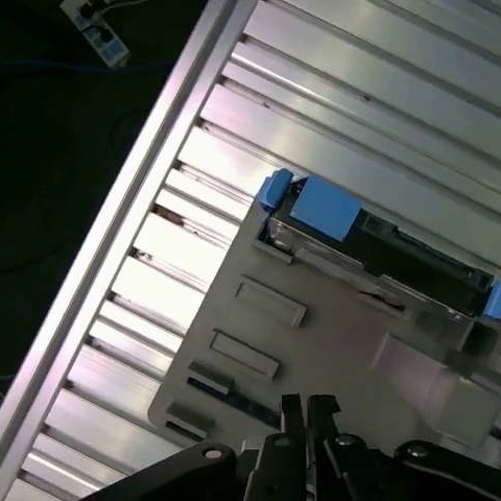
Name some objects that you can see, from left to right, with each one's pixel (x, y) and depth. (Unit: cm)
1. white power strip: [114, 53], 115.7 cm
2. black and blue device: [234, 399], 30.9 cm

